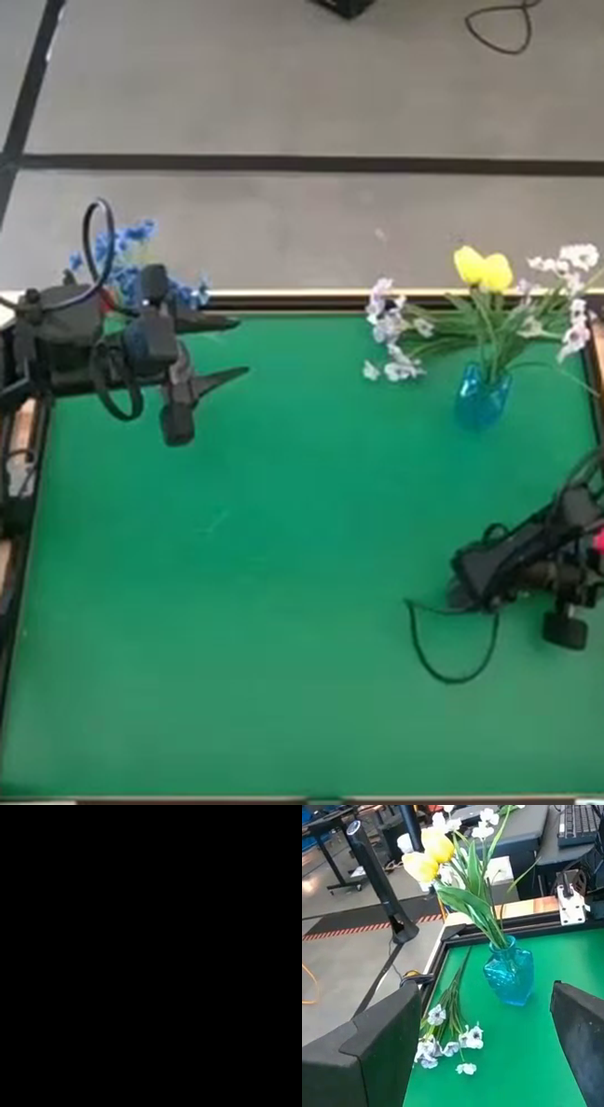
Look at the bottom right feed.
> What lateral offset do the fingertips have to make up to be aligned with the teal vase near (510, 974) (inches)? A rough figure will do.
3 in right
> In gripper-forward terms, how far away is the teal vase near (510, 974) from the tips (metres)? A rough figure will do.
0.35 m
